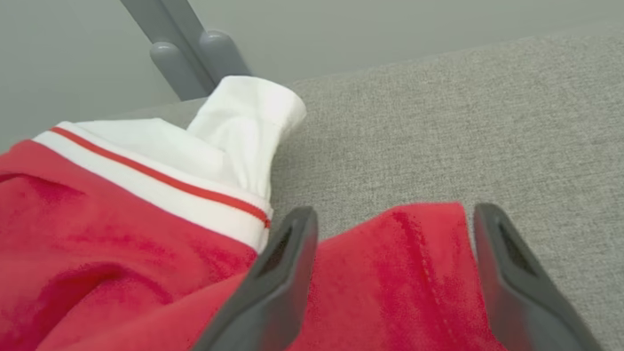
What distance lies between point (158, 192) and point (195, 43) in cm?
43.7

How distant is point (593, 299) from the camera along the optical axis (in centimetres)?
13.2

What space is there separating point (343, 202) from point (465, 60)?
111 mm

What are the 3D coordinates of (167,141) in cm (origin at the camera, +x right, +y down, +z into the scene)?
(-5.7, -1.4, 18.7)

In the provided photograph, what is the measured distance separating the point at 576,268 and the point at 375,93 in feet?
0.435

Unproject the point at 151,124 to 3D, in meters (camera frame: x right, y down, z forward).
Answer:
(-0.067, -0.021, 0.197)

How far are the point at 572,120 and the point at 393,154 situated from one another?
8.2 centimetres

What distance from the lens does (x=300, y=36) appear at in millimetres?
544

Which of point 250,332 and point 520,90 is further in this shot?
point 520,90

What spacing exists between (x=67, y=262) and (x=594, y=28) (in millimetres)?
265

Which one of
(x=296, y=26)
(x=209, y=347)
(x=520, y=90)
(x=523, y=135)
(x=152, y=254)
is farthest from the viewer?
(x=296, y=26)

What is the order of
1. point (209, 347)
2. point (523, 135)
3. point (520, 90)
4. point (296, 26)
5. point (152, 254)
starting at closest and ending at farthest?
point (209, 347) < point (152, 254) < point (523, 135) < point (520, 90) < point (296, 26)

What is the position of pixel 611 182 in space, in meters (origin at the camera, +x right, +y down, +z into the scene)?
(0.117, 0.003, 0.156)

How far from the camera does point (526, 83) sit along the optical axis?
0.674ft

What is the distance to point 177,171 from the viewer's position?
175mm

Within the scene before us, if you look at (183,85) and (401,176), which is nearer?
(401,176)

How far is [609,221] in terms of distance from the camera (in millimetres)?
146

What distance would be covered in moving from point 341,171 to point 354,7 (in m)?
0.362

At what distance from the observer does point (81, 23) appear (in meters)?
0.551

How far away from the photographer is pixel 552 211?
155 mm

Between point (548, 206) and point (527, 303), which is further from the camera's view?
point (548, 206)

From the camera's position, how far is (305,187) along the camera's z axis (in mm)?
199

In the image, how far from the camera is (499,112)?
0.197m
